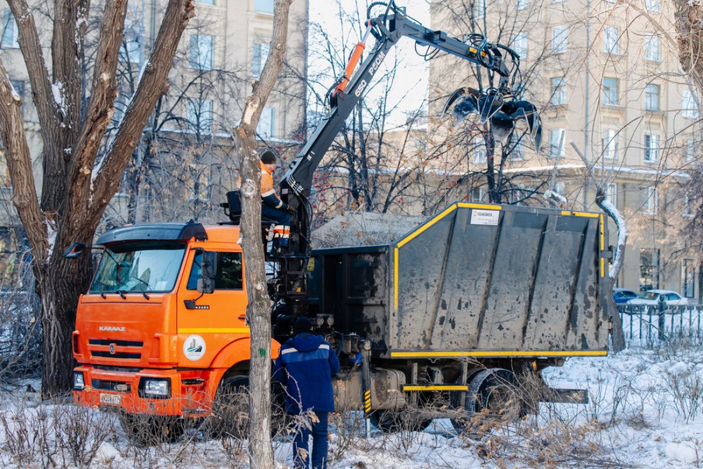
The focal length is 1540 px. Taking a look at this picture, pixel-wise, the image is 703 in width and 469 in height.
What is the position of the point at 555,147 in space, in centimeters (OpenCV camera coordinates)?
(512, -219, 3875)

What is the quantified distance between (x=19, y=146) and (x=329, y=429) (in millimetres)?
6907

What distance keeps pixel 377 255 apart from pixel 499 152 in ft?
85.3

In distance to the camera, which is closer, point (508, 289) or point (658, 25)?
point (658, 25)

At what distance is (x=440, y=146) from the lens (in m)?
32.0

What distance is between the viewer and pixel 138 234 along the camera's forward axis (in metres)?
16.8

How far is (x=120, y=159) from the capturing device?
21.6m

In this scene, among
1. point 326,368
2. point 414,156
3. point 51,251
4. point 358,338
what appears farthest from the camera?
point 414,156

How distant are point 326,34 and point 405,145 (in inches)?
130

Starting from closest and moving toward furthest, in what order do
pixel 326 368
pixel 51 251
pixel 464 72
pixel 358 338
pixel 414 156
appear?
1. pixel 326 368
2. pixel 358 338
3. pixel 51 251
4. pixel 414 156
5. pixel 464 72

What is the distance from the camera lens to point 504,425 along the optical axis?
16062 millimetres

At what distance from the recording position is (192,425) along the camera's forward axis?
50.8 feet

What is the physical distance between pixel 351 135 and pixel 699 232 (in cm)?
1025

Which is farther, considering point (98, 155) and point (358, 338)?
point (98, 155)

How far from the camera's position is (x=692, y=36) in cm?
1580

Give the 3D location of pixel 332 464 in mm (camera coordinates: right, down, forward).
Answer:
(-184, 2216, 14891)

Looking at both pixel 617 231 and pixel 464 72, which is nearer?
pixel 617 231

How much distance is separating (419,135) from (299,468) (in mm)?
22752

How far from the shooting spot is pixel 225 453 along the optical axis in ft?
46.8

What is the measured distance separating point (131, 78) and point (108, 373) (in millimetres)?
23828

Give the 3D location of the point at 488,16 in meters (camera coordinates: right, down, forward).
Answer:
(3.73, -5.94, 42.06)

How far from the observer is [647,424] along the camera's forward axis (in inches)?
706

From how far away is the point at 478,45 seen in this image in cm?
2297
